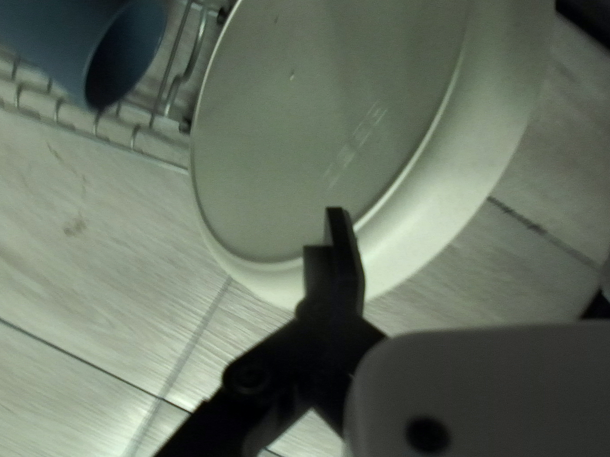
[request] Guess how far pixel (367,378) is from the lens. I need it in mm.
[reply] 78 millimeters
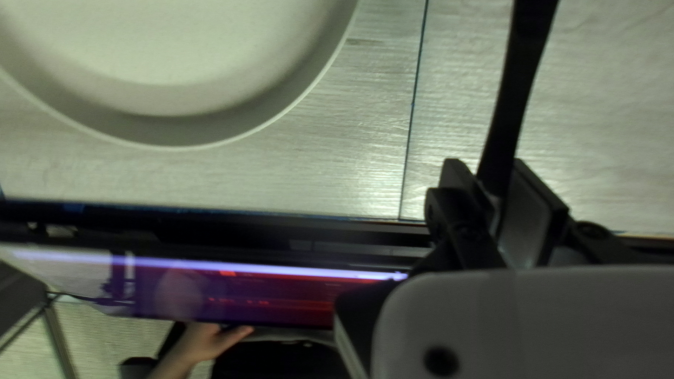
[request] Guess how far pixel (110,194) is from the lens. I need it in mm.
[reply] 291 millimeters
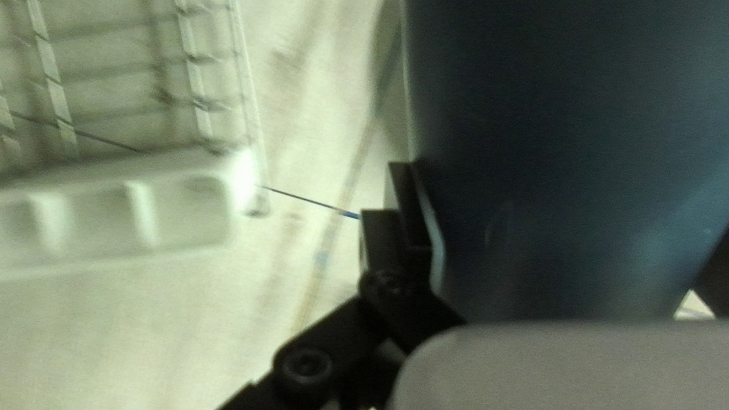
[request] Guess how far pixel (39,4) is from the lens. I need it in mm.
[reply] 348 millimeters
